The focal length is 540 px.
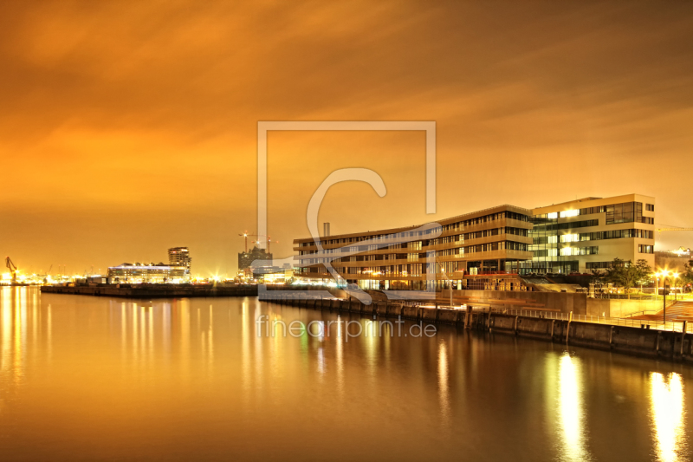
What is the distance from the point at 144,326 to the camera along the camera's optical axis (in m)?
69.7

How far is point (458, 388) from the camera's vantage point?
31.8 m

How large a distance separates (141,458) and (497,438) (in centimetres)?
1443

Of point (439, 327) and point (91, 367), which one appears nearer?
point (91, 367)

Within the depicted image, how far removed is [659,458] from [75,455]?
22385 millimetres

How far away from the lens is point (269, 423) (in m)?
25.6

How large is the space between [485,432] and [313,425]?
778cm

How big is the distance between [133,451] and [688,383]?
1162 inches

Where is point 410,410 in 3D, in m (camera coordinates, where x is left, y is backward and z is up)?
(-3.20, -27.23, -9.01)

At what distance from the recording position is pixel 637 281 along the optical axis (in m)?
70.2

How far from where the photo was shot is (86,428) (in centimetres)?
2486

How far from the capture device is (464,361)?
131 feet

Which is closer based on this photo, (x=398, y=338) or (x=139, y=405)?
(x=139, y=405)

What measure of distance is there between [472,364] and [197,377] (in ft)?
62.7

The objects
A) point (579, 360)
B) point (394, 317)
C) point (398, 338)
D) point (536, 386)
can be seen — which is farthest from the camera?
point (394, 317)

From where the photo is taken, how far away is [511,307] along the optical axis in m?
66.1

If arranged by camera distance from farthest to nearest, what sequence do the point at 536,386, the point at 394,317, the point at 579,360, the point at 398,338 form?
1. the point at 394,317
2. the point at 398,338
3. the point at 579,360
4. the point at 536,386

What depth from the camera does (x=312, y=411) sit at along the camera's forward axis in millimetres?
27531

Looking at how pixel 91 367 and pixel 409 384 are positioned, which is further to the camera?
pixel 91 367

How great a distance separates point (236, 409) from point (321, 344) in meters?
22.6

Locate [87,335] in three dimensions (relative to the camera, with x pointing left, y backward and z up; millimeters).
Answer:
(28377, -59312, -11464)

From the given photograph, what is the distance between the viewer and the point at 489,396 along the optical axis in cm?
2975

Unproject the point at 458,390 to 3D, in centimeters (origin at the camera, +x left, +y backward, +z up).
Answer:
(-648, -3134, -921)
